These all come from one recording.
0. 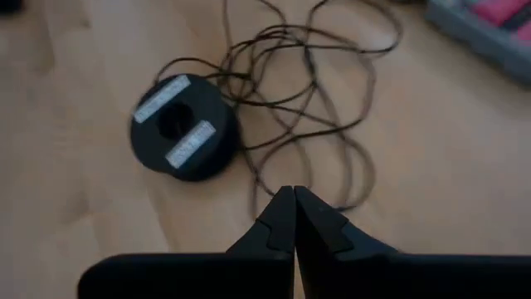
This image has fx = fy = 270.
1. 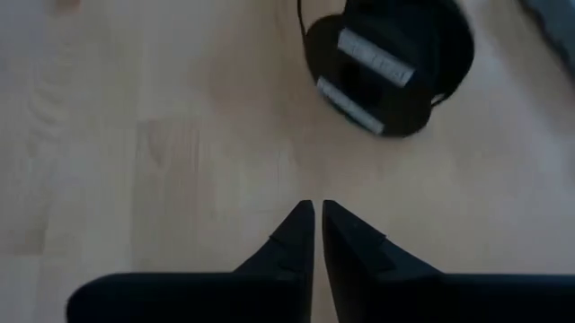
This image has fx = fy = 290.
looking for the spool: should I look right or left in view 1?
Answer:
right
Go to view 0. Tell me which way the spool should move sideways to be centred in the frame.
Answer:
right
